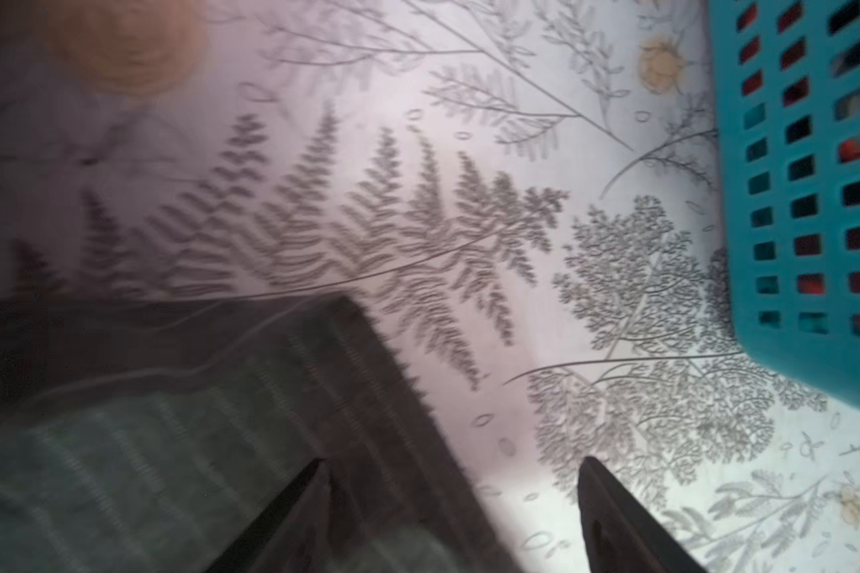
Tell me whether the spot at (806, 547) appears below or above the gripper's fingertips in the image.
In the image, the spot at (806, 547) is below the gripper's fingertips.
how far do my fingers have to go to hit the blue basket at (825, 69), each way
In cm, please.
10.6 cm to the right, 9.7 cm up and 4.7 cm forward in the hand's frame.
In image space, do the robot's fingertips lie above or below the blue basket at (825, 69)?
In the photo, the robot's fingertips are below the blue basket at (825, 69).
